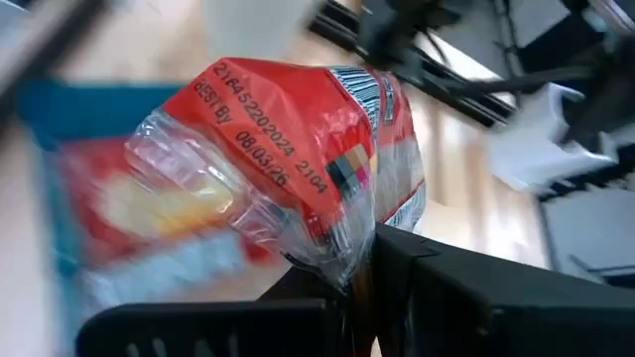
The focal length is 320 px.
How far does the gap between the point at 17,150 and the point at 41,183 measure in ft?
0.127

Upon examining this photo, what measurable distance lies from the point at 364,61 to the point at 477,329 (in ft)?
1.809

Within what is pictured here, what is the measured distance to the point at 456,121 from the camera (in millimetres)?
604

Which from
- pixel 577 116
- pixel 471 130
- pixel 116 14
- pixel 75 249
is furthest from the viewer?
pixel 471 130

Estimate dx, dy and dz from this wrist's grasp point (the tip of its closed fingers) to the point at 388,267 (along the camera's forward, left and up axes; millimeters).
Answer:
(-41, -4, 1)

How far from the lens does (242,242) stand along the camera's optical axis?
11.65 inches

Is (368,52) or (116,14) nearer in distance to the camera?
(116,14)

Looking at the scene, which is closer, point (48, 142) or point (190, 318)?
point (190, 318)

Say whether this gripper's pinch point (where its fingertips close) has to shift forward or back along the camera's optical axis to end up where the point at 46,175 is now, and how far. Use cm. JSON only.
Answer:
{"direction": "forward", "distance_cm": 15.0}

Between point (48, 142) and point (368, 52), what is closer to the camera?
point (48, 142)

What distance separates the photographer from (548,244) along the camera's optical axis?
572 mm

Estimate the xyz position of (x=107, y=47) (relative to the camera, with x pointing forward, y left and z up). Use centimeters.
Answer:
(35.3, 23.6, 14.9)

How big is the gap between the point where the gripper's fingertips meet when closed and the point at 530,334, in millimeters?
76

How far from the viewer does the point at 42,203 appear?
253 mm

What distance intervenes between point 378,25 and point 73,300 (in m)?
0.536

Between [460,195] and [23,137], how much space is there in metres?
0.539

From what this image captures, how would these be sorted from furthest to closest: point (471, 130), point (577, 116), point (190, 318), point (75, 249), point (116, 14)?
1. point (471, 130)
2. point (577, 116)
3. point (116, 14)
4. point (75, 249)
5. point (190, 318)

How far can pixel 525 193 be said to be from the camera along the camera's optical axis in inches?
24.06

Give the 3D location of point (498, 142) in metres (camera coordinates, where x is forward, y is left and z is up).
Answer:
(0.585, -0.327, 0.072)

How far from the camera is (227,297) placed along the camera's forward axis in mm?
280

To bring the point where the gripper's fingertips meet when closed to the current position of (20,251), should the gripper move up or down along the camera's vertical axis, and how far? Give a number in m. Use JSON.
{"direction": "down", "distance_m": 0.033}

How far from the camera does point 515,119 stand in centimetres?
57.9

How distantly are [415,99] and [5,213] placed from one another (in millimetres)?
551

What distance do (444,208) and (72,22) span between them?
52.1 centimetres

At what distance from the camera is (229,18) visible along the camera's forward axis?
0.335 meters

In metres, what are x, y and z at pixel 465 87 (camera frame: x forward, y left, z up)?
(0.587, -0.267, 0.172)

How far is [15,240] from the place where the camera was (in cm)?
23.9
